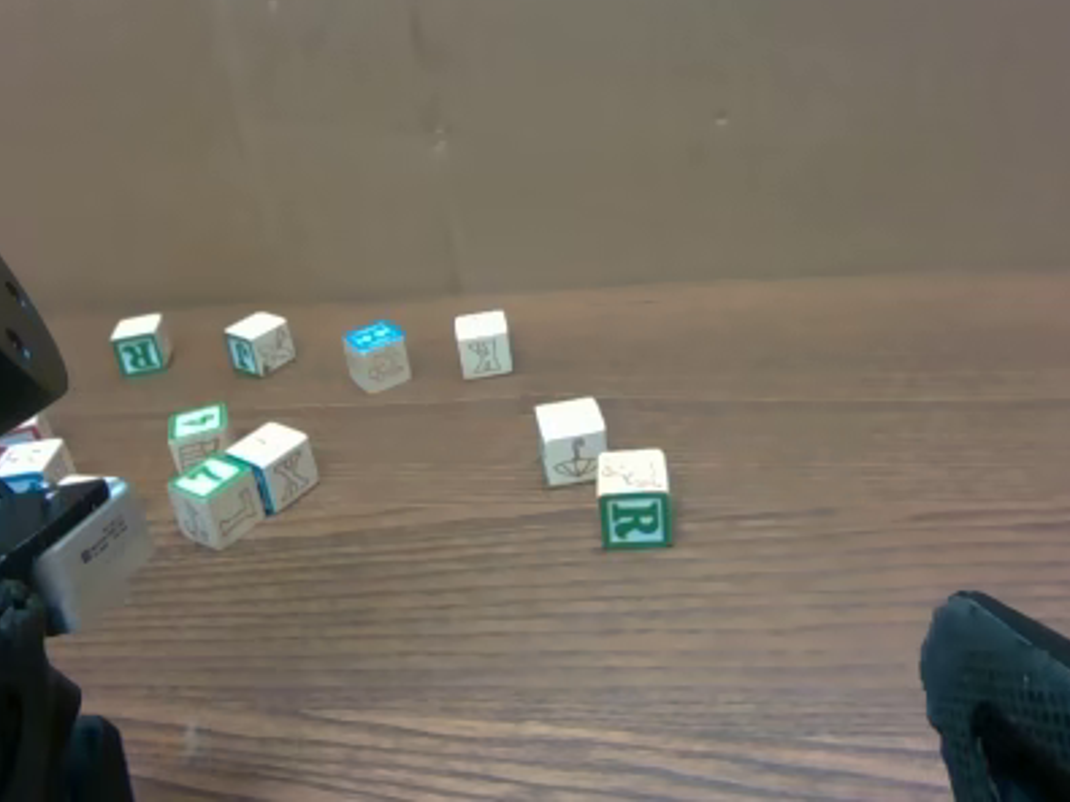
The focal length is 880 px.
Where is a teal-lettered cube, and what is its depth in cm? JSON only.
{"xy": [632, 467], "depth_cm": 38.1}
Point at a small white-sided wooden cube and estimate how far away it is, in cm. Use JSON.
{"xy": [572, 424], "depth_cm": 41.9}
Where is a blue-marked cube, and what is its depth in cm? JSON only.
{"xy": [380, 367], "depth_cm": 53.4}
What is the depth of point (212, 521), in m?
0.409
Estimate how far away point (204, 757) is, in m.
0.309
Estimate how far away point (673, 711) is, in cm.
30.2
